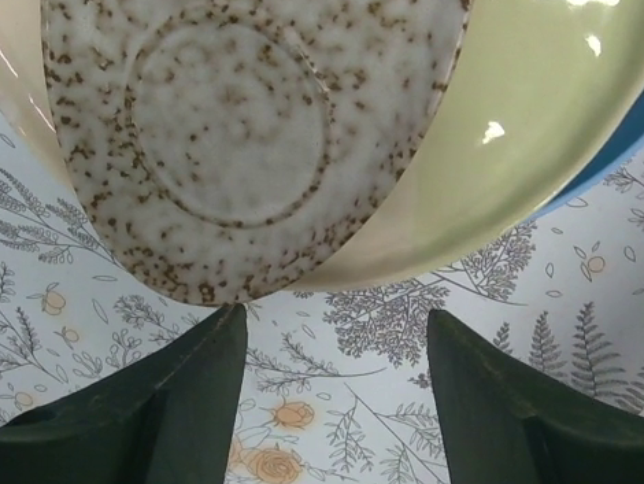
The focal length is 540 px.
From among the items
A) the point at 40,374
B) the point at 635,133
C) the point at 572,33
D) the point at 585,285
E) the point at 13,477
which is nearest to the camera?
the point at 13,477

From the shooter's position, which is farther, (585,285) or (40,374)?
(40,374)

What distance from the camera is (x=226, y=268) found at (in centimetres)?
18.2

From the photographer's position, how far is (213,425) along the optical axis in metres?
0.115

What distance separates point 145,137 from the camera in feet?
0.568

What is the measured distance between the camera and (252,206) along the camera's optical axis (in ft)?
0.576

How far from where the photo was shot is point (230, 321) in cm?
13.3

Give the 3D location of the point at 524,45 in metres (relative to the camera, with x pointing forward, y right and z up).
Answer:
(0.146, 0.055, 0.054)

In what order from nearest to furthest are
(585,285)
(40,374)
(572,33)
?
1. (572,33)
2. (585,285)
3. (40,374)

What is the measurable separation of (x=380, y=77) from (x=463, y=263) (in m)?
0.107

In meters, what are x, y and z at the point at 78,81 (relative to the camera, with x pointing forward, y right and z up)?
(0.164, -0.073, 0.048)

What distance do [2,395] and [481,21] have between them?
292mm

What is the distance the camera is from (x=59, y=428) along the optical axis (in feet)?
0.216

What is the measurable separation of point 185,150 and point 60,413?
110 millimetres

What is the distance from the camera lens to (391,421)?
270mm

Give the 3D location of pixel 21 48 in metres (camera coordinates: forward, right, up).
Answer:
(0.166, -0.091, 0.058)

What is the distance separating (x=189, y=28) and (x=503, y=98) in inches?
3.60

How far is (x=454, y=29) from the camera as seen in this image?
135mm

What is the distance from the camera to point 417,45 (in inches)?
5.67

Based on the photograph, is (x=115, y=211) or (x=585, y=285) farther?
(x=585, y=285)

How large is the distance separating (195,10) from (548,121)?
0.105 m

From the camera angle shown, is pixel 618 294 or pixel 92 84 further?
pixel 618 294

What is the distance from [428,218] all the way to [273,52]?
0.230 feet
